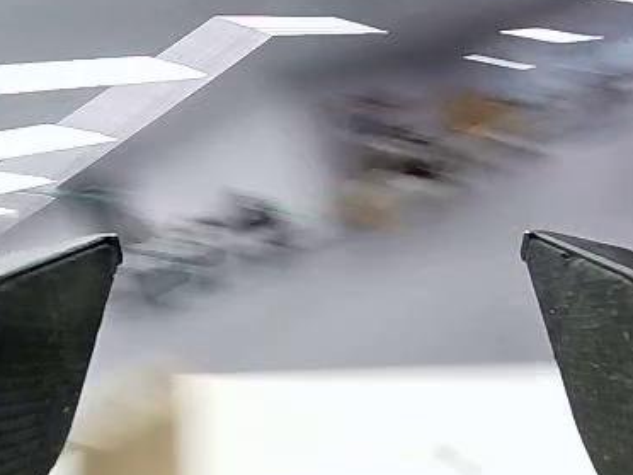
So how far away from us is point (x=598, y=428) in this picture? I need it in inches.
3.1 inches, roughly.

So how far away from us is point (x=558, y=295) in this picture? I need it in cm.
The camera is 9.0 centimeters from point (x=558, y=295).

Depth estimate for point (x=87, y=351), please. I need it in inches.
Point (x=87, y=351) sits about 3.6 inches away.

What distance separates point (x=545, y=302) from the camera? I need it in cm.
The depth is 9.5 centimeters.

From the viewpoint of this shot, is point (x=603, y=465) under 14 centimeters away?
Yes.

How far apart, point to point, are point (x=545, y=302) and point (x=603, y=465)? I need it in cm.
About 2.8 centimeters.

